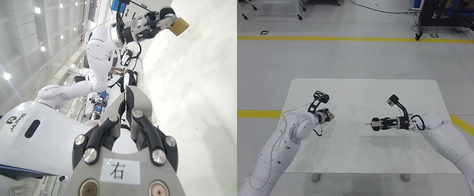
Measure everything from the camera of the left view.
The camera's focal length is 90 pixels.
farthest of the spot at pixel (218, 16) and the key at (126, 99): spot at pixel (218, 16)
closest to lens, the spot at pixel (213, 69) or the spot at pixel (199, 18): spot at pixel (213, 69)
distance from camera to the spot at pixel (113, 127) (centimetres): 10
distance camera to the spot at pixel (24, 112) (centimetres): 33
